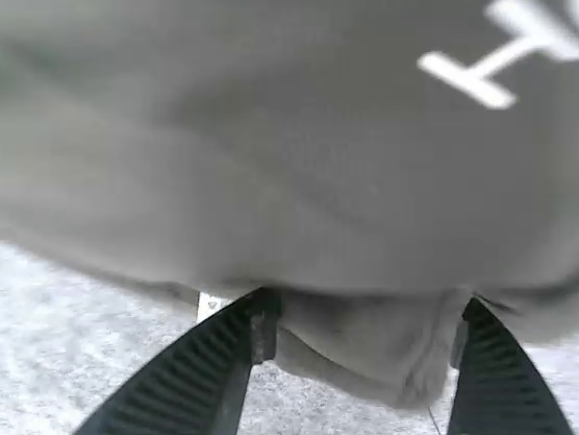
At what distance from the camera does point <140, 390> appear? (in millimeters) roughly 89 mm
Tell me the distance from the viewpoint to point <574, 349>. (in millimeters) roughly 187 mm
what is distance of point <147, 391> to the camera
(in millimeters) roughly 89 mm
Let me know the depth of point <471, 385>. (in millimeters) roughly 91 mm
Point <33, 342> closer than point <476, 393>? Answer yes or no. no
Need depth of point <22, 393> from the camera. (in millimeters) roughly 220 mm
